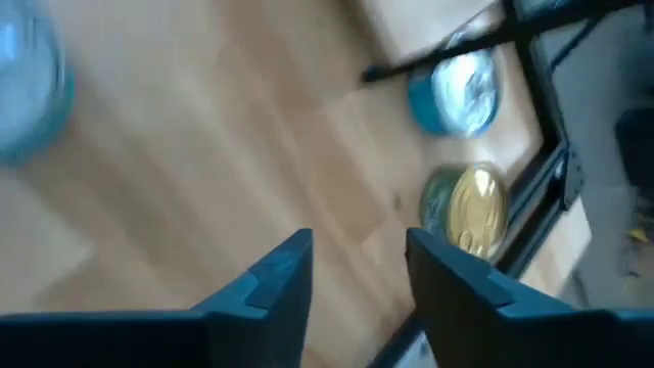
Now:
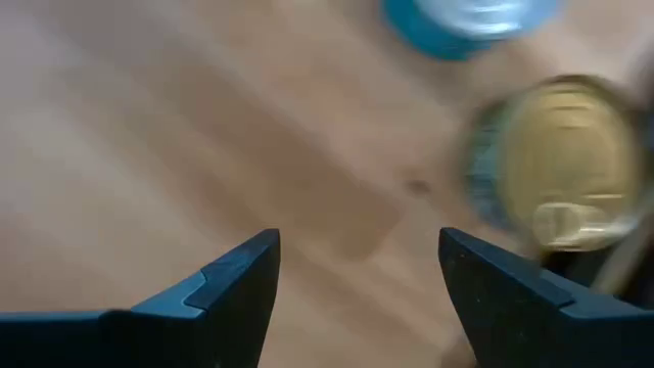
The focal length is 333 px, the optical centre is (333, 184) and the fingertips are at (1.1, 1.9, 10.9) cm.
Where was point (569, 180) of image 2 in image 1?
[475, 223]
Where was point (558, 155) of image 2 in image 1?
[474, 208]
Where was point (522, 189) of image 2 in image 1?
[456, 225]
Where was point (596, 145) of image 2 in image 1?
[488, 207]
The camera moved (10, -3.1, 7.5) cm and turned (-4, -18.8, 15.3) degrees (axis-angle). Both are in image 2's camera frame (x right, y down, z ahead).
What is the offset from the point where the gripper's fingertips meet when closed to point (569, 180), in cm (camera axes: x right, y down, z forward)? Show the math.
Match in image 1: (475, 223)
Lens distortion: small
Corrected for the turn = (475, 223) rotated by (4, 18.8, -15.3) degrees = (634, 141)
Shift in x = 634 - 569 = 65 px
Pixels from centre = 634 - 333 = 301 px
Depth = (focal length * move right - pixels from centre * move ahead) / shift = (333 * 10 - 301 * 7.5) / 65 = (3330 - 2257.5) / 65 = 1072.5 / 65 = 16.5 cm
Right of the camera: about 11.9 cm
Down from the camera: about -0.2 cm
Offset = (right, down, depth) - fingertips = (11.9, -0.2, 16.5) - (1.1, 1.9, 10.9) = (10.8, -2.1, 5.6) cm
Between the fingers? no
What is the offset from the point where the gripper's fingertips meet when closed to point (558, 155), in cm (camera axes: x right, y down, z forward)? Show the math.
Match in image 1: (474, 208)
Lens distortion: small
Corrected for the turn = (474, 208) rotated by (4, 18.8, -15.3) degrees = (628, 124)
Shift in x = 628 - 558 = 70 px
Pixels from centre = 628 - 333 = 295 px
Depth = (focal length * move right - pixels from centre * move ahead) / shift = (333 * 10 - 295 * 7.5) / 70 = (3330 - 2212.5) / 70 = 1117.5 / 70 = 16.0 cm
Right of the camera = (x - centre x) * depth / focal length = (558 - 333) * 16.0 / 333 = 10.8 cm
Down from the camera = (y - centre y) * depth / focal length = (155 - 184) * 16.0 / 333 = -1.4 cm
Offset = (right, down, depth) - fingertips = (10.8, -1.4, 16.0) - (1.1, 1.9, 10.9) = (9.7, -3.3, 5.1) cm
Between the fingers? no
